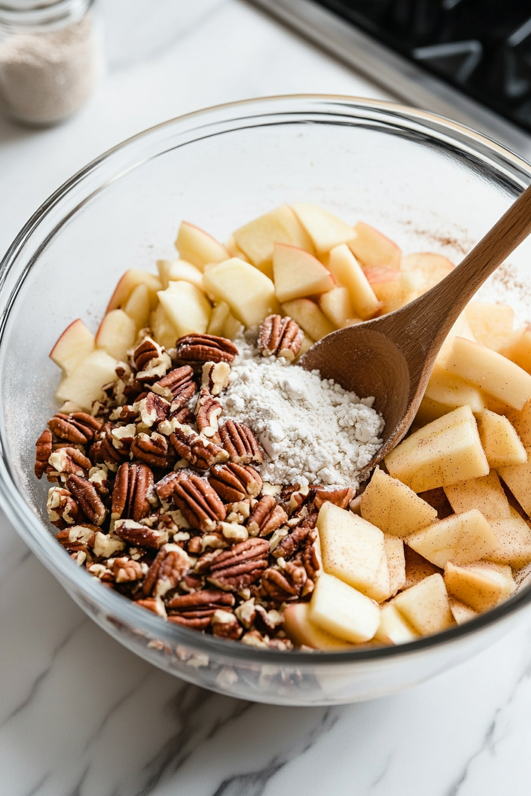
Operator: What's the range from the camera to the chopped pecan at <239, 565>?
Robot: 42.0 centimetres.
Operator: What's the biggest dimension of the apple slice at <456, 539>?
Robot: 3.5 centimetres.
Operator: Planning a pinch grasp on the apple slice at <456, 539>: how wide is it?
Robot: 2.0 centimetres.
